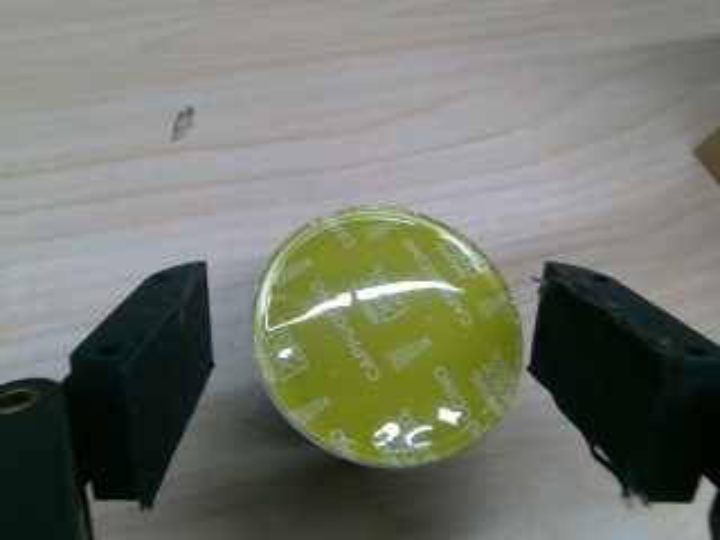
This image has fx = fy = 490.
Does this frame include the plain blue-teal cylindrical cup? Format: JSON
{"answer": false}
what is distance of the round yellow-lidded cappuccino capsule seen at [390, 336] to the camera
[centimetres] Format: JSON
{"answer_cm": 9}
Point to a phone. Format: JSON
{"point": null}
Which sits further from the lens, point [388, 165] or point [118, 210]? Format: JSON
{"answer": "point [388, 165]"}
How far from point [77, 300] is point [39, 120]? [centimetres] Format: JSON
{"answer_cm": 7}
